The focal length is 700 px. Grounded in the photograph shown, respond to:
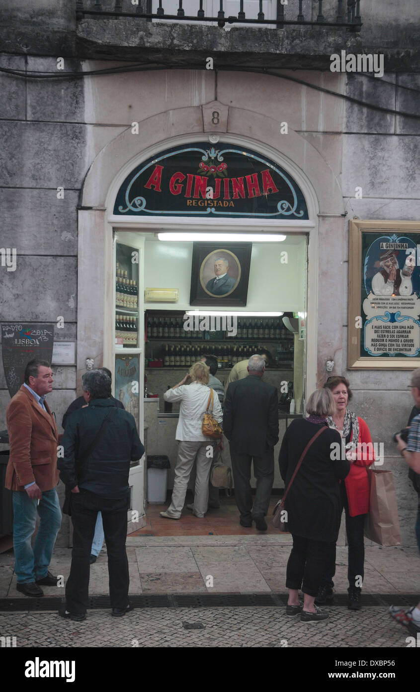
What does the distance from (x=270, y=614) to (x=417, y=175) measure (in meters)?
4.82

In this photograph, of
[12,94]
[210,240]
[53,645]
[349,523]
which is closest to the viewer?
[53,645]

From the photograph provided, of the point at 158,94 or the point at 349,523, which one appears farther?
the point at 158,94

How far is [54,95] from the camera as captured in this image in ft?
23.8

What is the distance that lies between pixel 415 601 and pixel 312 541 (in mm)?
1313

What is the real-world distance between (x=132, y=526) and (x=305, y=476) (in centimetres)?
309

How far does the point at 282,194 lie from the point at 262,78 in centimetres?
124

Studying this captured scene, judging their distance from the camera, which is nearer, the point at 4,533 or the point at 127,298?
the point at 4,533

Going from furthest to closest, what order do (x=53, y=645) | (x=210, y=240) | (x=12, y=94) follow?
1. (x=210, y=240)
2. (x=12, y=94)
3. (x=53, y=645)

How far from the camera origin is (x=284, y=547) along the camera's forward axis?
23.7 ft

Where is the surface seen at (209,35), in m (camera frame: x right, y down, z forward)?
(-0.01, -3.16, 7.12)

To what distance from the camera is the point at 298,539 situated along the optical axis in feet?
17.2

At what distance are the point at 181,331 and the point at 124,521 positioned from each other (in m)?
6.34

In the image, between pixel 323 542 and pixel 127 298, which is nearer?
pixel 323 542

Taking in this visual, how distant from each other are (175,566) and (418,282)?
13.0ft

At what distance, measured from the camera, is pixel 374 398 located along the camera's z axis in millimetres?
7562

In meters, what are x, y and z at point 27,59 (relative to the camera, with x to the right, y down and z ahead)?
(-1.88, -2.94, 7.20)

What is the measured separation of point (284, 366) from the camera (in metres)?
10.9

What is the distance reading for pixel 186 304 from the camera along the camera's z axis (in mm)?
11016

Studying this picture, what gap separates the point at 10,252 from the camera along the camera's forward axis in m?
7.22

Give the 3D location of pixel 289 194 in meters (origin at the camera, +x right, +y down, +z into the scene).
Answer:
(0.87, -1.65, 7.64)

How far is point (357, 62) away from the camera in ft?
24.5

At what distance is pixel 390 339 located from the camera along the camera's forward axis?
24.9 ft
